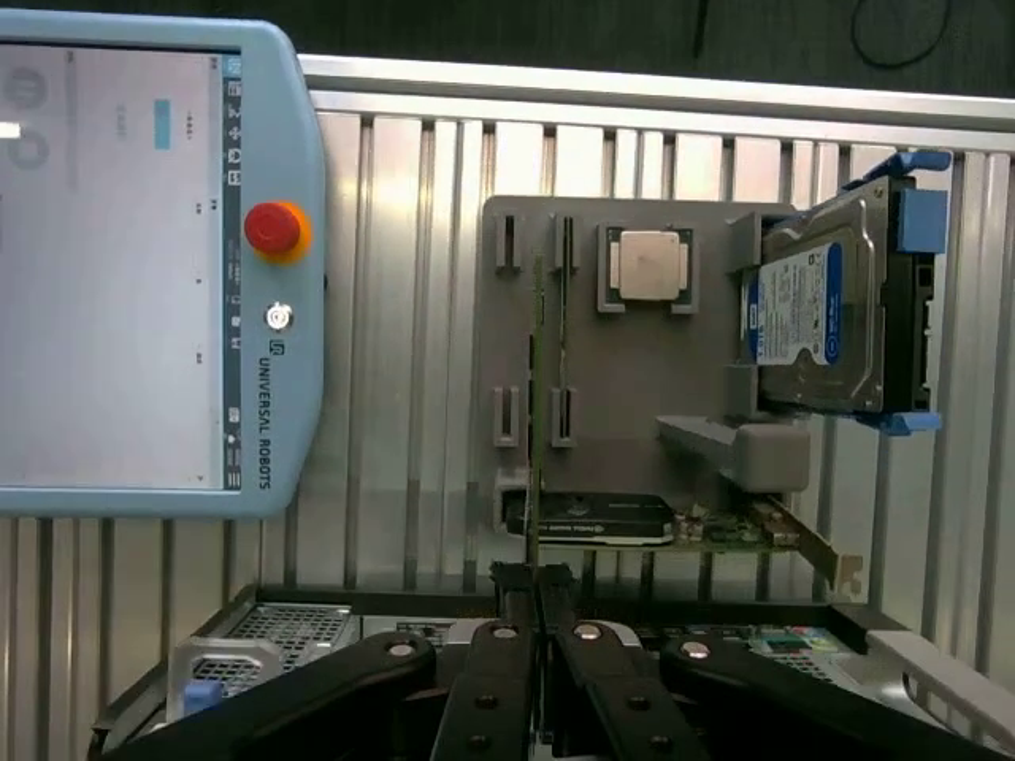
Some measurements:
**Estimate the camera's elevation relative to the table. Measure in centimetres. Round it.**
41 cm

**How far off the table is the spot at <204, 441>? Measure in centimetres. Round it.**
3 cm

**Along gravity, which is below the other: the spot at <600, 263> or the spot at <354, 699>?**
the spot at <600, 263>

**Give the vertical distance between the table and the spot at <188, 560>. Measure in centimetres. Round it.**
0 cm

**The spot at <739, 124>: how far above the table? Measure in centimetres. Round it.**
0 cm

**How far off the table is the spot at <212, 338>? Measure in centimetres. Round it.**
3 cm

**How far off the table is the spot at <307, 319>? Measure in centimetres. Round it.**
4 cm

